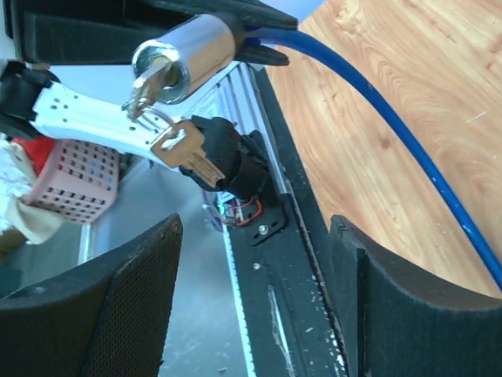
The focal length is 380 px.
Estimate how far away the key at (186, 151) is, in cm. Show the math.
Actual size ≈ 8.7 cm
Edges: (167, 132), (217, 182)
Size in pixels = √((217 - 167)² + (182 - 132)²) = 71 px
Distance from the camera = focal length × actual size / size in pixels = 380 × 8.7 / 71 = 46.6 cm
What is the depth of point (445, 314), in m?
0.052
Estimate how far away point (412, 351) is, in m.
0.065
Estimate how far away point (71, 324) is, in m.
0.067
